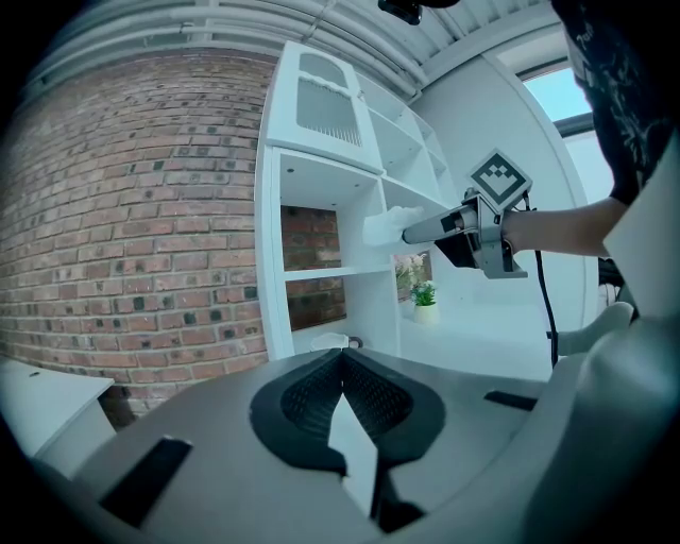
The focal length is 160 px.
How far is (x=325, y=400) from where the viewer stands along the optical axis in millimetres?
83

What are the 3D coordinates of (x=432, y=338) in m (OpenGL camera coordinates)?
(0.311, -0.226, -0.473)

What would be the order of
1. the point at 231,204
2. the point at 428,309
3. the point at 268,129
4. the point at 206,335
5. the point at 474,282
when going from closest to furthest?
the point at 268,129
the point at 206,335
the point at 231,204
the point at 428,309
the point at 474,282

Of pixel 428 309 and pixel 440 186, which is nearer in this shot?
pixel 428 309

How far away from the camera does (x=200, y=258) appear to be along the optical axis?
0.404 metres

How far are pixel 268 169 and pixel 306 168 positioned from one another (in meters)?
0.098

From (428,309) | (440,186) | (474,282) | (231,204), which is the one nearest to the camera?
(231,204)

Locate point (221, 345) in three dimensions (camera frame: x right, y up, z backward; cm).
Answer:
(-37.9, -23.8, -41.6)

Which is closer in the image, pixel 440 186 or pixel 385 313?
pixel 385 313

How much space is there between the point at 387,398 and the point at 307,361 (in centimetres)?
4.8

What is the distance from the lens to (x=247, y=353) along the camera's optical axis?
1.499 feet

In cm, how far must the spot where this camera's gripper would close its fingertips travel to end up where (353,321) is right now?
44.6

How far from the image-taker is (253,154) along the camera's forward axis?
49.9 cm

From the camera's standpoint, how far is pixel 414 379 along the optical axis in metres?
0.063

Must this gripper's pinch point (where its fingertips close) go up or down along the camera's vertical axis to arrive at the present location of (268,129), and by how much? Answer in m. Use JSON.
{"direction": "up", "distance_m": 0.327}

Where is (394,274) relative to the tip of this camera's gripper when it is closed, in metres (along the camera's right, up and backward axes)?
(0.128, 0.045, -0.280)

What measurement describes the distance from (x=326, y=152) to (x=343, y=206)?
9.43 inches

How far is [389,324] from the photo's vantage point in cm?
40.1

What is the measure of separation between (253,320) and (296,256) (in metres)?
0.271

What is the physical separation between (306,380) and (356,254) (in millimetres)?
447

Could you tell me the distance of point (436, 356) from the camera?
0.365 m

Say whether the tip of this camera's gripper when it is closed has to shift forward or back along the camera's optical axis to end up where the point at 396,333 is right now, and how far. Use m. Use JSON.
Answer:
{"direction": "forward", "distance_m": 0.271}

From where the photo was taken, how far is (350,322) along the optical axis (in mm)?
556

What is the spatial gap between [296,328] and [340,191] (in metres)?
0.485

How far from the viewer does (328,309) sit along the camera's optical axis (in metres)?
0.633

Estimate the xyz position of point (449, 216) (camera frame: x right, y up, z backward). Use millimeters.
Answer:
(146, 73, -183)

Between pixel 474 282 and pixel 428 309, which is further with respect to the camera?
pixel 474 282
